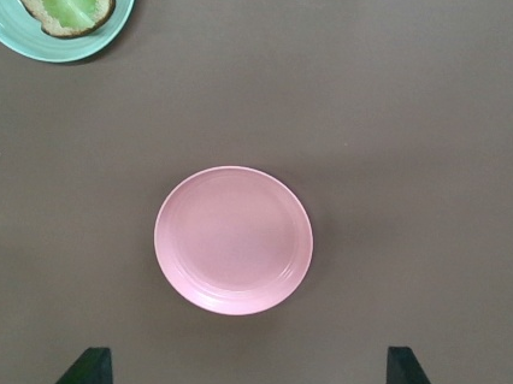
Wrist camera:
i wonder if the pink plate at (235, 238) is wider than 10 centimetres
Answer yes or no. Answer: yes
What depth would a depth sensor at the camera report for the pink plate at (235, 238)? Reply in plain English. Answer: About 60.5 centimetres from the camera.
